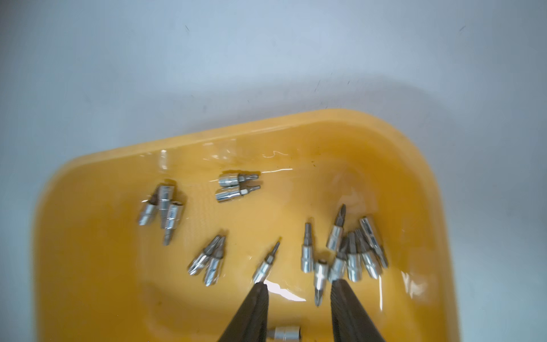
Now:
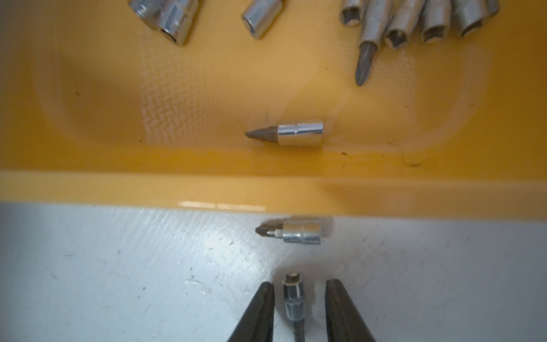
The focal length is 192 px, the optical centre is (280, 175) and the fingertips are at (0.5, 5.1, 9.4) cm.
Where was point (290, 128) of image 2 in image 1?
[281, 335]
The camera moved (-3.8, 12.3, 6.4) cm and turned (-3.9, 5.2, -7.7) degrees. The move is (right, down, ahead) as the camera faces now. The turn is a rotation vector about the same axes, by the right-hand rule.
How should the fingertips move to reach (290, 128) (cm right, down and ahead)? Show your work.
Same point in image 1: (281, 335)
Lens distortion: small, but non-square pixels can throw off triangulation
Depth ≈ 8.6 cm
Right of the camera ≈ 0.4 cm
Down from the camera ≈ -1.9 cm
Offset = (right, down, depth) - fingertips = (0.4, -1.9, 8.6) - (0.5, 5.1, 9.4) = (-0.1, -7.0, -0.8) cm
Between the fingers? no
